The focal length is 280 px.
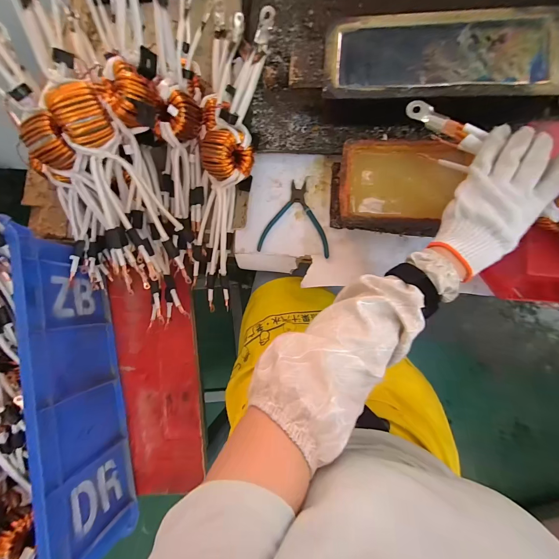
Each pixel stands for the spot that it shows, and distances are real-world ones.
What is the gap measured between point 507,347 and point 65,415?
1.583 metres

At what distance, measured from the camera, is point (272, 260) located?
52.2 centimetres

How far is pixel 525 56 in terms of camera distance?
0.403m

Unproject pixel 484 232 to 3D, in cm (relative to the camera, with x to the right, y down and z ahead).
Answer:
(21.8, -5.0, 30.2)

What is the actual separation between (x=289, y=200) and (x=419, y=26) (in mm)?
331

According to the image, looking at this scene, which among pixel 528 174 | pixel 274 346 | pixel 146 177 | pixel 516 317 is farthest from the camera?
pixel 516 317

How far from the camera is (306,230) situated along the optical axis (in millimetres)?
512

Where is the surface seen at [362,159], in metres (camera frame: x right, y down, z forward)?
(0.136, -0.197, 0.457)

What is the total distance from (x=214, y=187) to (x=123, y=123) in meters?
0.161

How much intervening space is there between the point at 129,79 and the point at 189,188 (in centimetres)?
18.0

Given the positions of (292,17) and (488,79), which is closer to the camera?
(488,79)

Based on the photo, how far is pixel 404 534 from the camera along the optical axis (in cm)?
19.0

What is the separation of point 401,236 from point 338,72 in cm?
28.4

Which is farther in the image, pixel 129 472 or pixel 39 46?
pixel 129 472

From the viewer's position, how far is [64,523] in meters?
0.441

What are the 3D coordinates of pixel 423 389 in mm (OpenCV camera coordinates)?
(239, 181, 479)

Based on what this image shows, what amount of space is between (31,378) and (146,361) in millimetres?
207

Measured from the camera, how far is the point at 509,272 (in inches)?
15.10

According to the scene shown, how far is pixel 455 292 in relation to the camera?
302 mm

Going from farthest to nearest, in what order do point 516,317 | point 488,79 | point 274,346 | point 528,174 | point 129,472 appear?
point 516,317, point 129,472, point 488,79, point 528,174, point 274,346

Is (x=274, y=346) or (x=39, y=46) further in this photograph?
(x=39, y=46)

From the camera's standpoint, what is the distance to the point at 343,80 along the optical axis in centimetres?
43.6

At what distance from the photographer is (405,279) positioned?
11.67 inches
